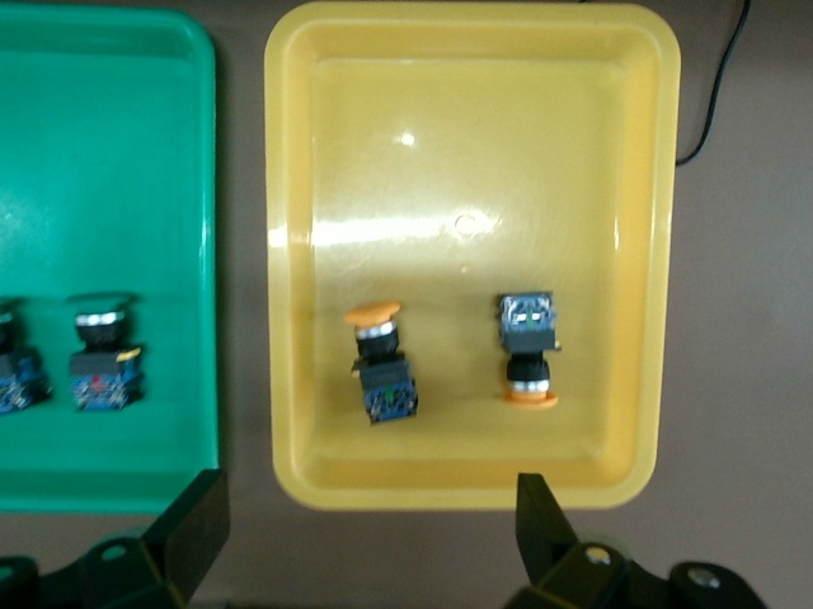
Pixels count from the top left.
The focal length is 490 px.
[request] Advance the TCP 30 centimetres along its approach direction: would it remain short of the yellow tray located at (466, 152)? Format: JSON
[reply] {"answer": false}
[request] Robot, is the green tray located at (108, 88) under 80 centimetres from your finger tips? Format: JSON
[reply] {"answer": true}
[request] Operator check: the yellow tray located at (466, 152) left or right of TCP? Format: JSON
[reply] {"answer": "right"}
